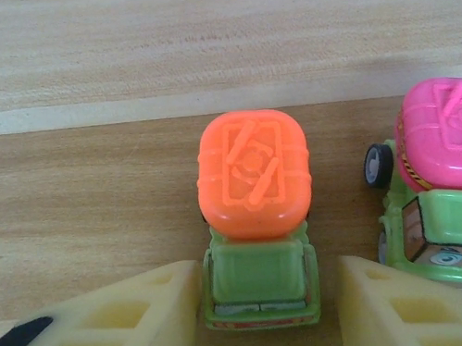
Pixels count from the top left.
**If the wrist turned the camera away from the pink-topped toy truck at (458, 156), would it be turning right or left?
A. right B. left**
B

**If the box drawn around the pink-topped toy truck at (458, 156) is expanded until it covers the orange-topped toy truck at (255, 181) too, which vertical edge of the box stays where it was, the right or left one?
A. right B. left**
A

